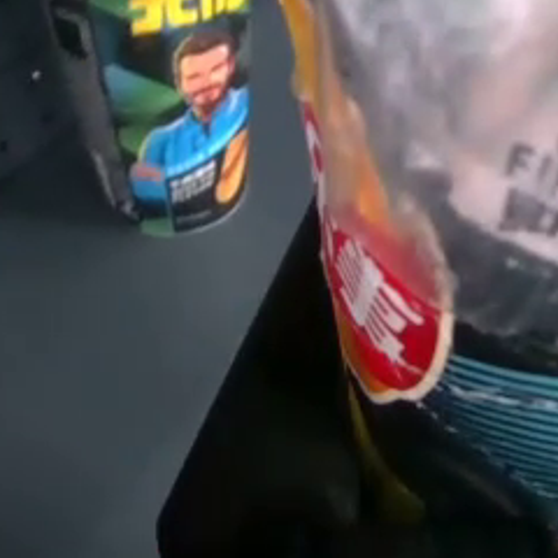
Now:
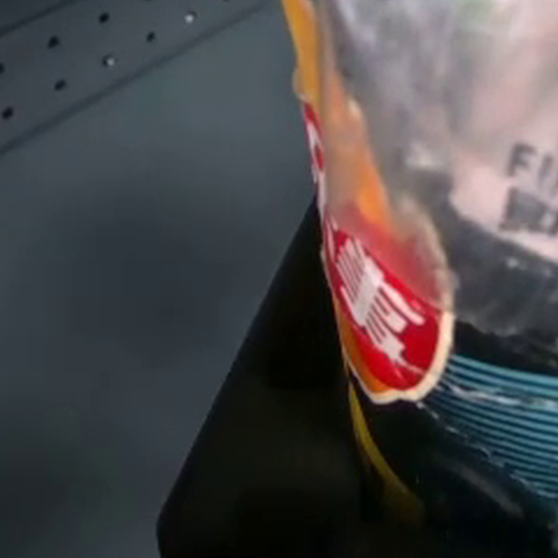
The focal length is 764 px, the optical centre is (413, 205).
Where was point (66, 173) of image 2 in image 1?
[16, 225]
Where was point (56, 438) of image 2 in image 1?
[17, 469]
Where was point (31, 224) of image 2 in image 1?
out of view
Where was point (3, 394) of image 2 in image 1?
out of view
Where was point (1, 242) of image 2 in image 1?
out of view
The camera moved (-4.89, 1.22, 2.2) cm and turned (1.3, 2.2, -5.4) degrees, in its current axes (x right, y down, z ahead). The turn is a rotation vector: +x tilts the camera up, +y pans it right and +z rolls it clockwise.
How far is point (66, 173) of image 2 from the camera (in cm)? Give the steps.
In image 1: (16, 225)
Lens distortion: small
Corrected for the turn = (16, 225) rotated by (-1.3, -2.2, 5.4) degrees = (-23, 203)
Parallax in x = -23 − 66 = -89 px
Pixels from centre = -23 − 413 = -436 px
Depth = (focal length × move right − pixels from centre × move ahead) ÷ parallax = (764 × (-4.89) − (-436) × 2.2) ÷ (-89) = (-3735.96 − (-959.2)) ÷ (-89) = -2776.76 ÷ (-89) = 31.2 cm
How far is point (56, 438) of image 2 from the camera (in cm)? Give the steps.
In image 1: (17, 469)
Lens distortion: small
Corrected for the turn = (17, 469) rotated by (-1.3, -2.2, 5.4) degrees = (-49, 453)
Parallax in x = -49 − 56 = -105 px
Pixels from centre = -49 − 413 = -462 px
Depth = (focal length × move right − pixels from centre × move ahead) ÷ parallax = (764 × (-4.89) − (-462) × 2.2) ÷ (-105) = (-3735.96 − (-1016.4)) ÷ (-105) = -2719.56 ÷ (-105) = 25.9 cm
